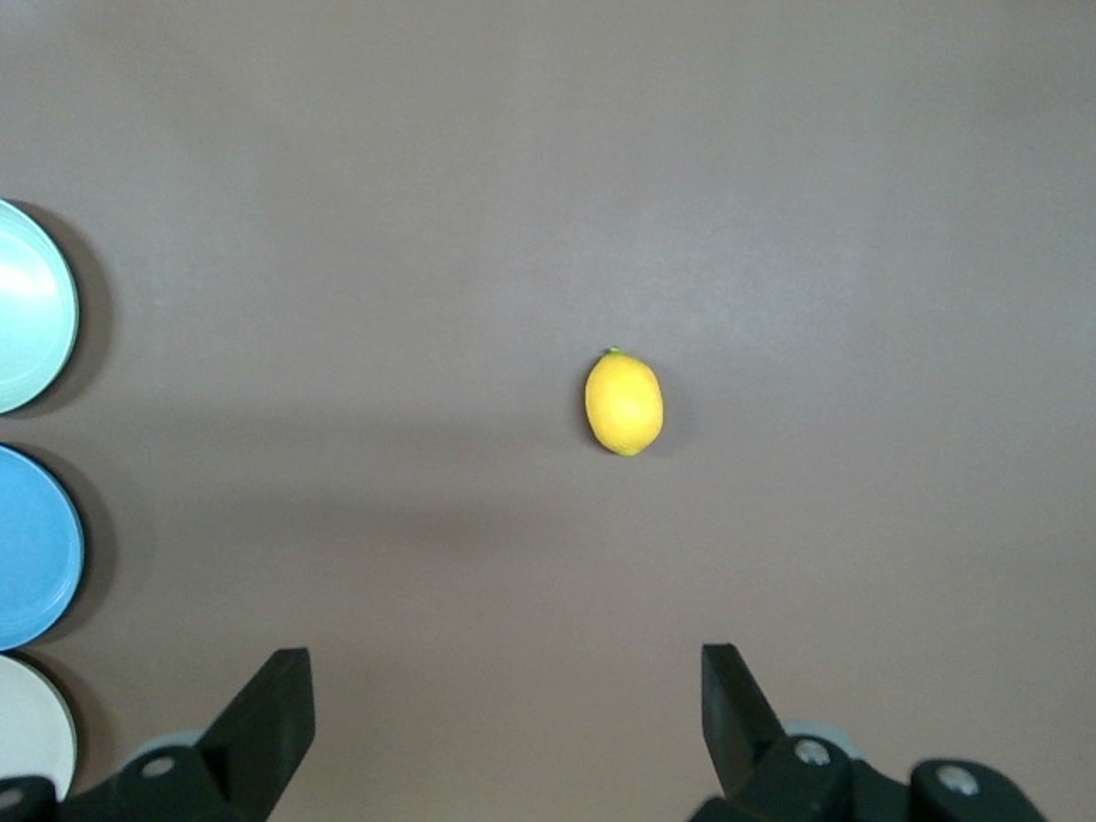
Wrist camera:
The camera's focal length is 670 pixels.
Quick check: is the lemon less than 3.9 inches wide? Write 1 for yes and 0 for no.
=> 1
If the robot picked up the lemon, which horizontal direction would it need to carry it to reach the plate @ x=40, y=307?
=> Left.
